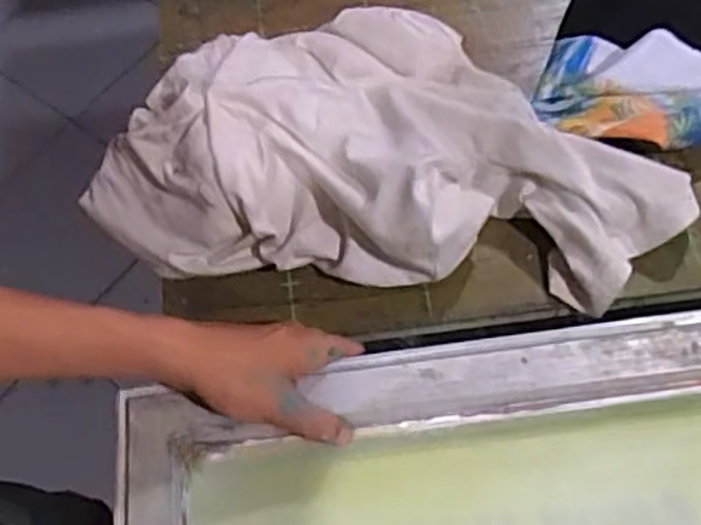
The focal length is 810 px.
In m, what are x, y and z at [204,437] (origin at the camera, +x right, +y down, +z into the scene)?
(-0.096, 0.115, 0.538)

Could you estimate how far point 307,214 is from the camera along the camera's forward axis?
584 mm

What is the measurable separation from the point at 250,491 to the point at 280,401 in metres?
0.069

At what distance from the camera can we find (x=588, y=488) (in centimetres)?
53.5

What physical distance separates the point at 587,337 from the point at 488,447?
99 mm

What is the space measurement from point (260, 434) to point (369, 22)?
35.1 centimetres

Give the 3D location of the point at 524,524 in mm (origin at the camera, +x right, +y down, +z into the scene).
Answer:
(108, 163, 528)

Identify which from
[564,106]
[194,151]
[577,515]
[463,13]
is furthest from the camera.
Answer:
[463,13]

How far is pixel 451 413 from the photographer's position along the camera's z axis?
55.9 cm

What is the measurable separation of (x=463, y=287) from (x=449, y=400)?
0.332 feet

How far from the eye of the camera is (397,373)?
553mm

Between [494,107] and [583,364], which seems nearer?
[583,364]

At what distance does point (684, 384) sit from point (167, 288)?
1.215ft

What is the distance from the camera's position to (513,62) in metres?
0.717

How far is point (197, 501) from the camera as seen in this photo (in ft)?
1.775

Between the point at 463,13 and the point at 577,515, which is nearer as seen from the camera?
the point at 577,515

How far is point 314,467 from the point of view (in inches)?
21.50

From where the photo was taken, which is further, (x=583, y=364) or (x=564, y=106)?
(x=564, y=106)

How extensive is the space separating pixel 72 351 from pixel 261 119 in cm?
21.8

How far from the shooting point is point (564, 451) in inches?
21.52

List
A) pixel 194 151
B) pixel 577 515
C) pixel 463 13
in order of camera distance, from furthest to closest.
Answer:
pixel 463 13 → pixel 194 151 → pixel 577 515

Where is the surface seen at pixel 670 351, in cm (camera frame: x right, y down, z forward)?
(20.8, 5.7, 55.1)

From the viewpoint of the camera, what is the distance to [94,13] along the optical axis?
6.507 feet
